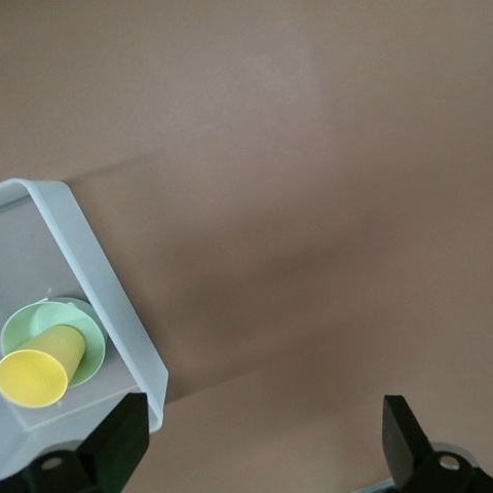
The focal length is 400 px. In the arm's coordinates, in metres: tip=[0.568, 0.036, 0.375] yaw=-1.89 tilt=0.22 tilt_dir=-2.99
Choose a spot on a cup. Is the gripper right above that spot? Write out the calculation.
Cup: at (43, 365)
Where the gripper would land: (255, 218)
Error right in the image ~ -0.250 m
Error up in the image ~ -0.142 m
Image right, in the arm's axes = (cos(yaw), sin(yaw)) = (cos(-1.89), sin(-1.89)) = (-0.314, -0.949)
Image up, in the arm's axes = (-sin(yaw), cos(yaw)) = (0.949, -0.314)
Move = error right * image right + error up * image up = -0.250 * (-0.314, -0.949) + (-0.142) * (0.949, -0.314) = (-0.056, 0.282) m
New position = tip + move = (0.568, 0.036) + (-0.056, 0.282) = (0.512, 0.318) m
Distance to move = sqrt((-0.056)**2 + 0.282**2) = 0.288 m
Lined up (within 0.02 m)? 0.288 >= 0.02, so no
